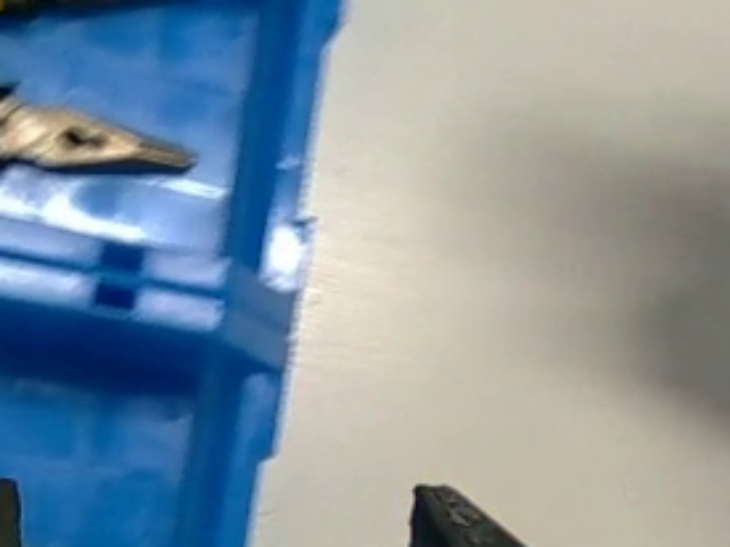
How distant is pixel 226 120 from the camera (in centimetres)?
41.0

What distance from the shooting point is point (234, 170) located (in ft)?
1.337

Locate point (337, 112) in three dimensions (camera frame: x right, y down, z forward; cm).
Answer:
(-1.2, -6.4, 42.9)

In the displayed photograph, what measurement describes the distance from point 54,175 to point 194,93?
6.4 centimetres

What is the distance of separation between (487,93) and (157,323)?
0.711ft

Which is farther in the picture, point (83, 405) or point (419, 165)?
point (419, 165)

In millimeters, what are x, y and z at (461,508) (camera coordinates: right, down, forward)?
(12, 29, 130)

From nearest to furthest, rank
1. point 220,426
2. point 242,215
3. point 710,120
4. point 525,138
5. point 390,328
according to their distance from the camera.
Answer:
point 220,426, point 242,215, point 390,328, point 525,138, point 710,120

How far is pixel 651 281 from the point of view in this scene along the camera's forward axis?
46.7 centimetres

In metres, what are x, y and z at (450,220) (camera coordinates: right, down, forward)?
(0.034, -0.021, 0.439)

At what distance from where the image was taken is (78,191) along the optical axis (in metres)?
0.387

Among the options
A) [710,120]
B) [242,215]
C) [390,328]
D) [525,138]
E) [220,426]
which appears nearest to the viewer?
[220,426]

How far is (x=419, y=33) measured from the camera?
1.461 feet

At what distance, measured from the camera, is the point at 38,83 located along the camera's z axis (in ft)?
1.272

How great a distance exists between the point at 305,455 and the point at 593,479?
5.02 inches

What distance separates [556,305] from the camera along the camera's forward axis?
1.476 ft

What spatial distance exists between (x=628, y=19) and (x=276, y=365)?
9.61 inches

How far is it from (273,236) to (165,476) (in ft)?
0.338

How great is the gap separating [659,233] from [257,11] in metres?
0.197

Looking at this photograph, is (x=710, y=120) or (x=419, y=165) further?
(x=710, y=120)

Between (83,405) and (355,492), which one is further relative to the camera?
(355,492)

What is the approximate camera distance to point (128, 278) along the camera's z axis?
0.283 meters

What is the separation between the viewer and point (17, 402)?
0.369 m
